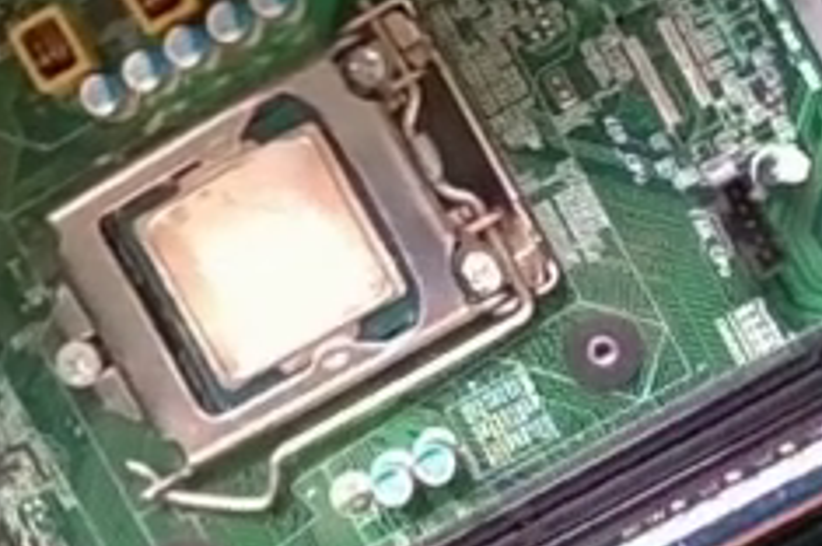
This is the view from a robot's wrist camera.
<question>Is the CPU socket located at [334, 243]'s width bigger than 1 inch? (yes/no)</question>
<answer>Yes.</answer>
<question>What length does the CPU socket located at [334, 243] have?</question>
<answer>2.8 inches.</answer>
<question>What's the z-distance of the CPU socket located at [334, 243] from the camera?</question>
<answer>8.3 inches.</answer>
